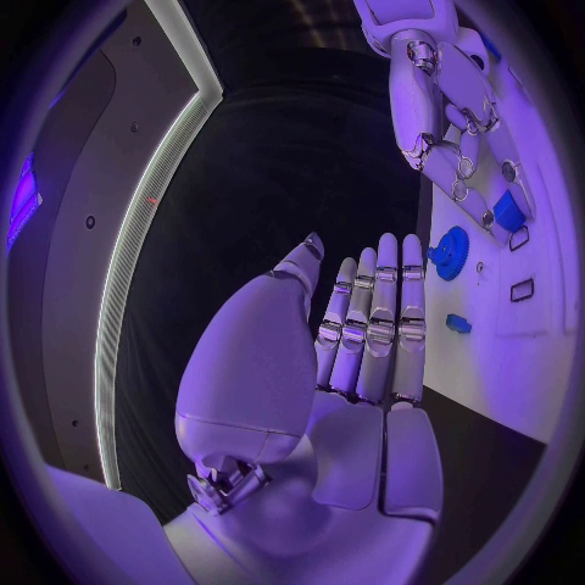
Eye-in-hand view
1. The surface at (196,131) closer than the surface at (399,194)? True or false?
False
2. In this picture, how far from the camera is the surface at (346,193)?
Around 587 millimeters
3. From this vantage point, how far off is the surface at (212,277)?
Around 658 millimeters
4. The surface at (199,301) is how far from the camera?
Around 655 millimeters
